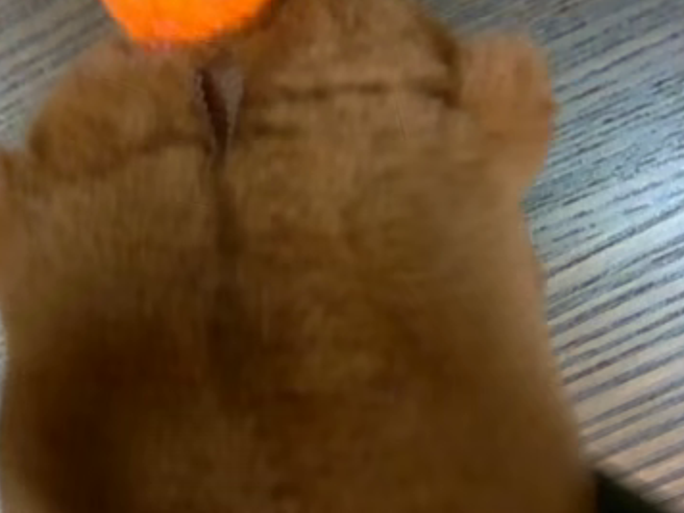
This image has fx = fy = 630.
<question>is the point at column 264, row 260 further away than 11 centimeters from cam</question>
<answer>No.</answer>
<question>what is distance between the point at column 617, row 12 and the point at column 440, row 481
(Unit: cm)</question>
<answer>Around 9.0 centimeters.</answer>
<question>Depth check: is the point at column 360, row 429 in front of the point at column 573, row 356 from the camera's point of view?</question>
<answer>Yes.</answer>
